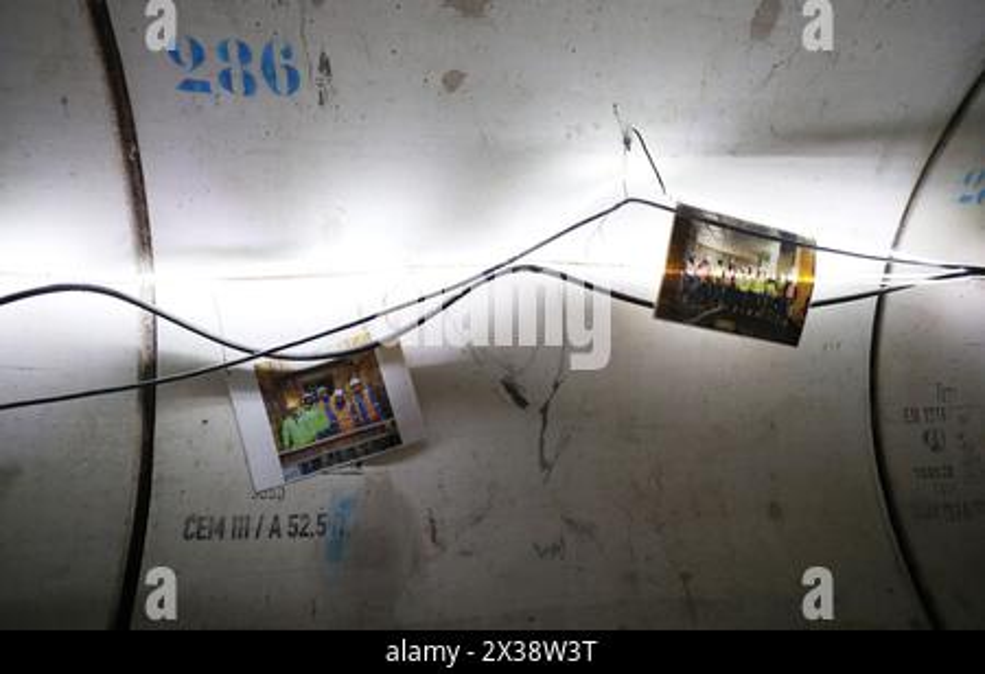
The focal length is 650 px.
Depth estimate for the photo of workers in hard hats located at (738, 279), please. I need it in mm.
It's 1239 millimeters away.

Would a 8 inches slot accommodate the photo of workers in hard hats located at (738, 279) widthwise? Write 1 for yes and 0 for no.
0

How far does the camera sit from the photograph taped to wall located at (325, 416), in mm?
Roughly 1226 millimeters.

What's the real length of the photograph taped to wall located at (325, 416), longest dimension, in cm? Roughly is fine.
Roughly 33 centimeters.

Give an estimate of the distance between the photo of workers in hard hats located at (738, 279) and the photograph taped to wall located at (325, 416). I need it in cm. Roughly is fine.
About 82 centimeters apart.

